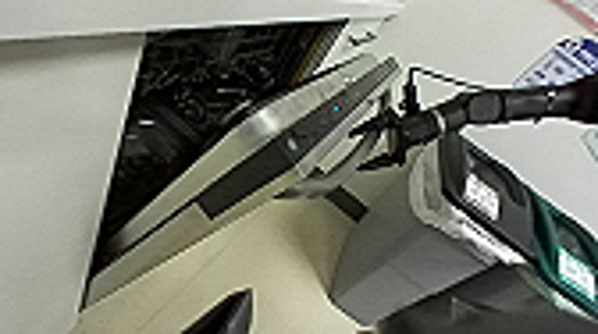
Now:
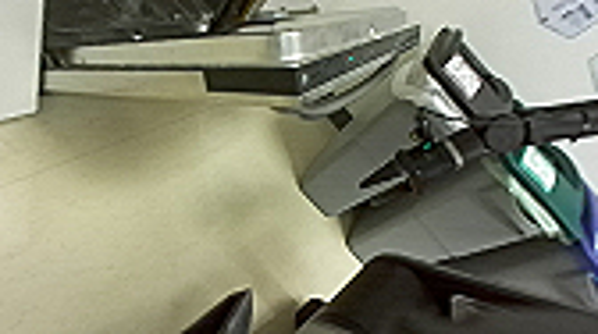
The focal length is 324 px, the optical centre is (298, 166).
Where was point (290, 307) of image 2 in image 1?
out of view
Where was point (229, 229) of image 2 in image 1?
hidden
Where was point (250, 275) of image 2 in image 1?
out of view
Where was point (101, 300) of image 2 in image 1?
out of view
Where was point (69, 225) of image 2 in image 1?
out of view
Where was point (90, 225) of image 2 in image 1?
out of view
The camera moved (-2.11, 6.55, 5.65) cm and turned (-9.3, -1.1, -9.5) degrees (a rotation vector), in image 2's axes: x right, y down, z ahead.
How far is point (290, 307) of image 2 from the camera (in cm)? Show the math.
In image 1: out of view, so can't triangulate
Depth ≈ 104.6 cm
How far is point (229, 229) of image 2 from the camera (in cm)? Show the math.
In image 1: hidden, so can't triangulate
Depth ≈ 102.6 cm
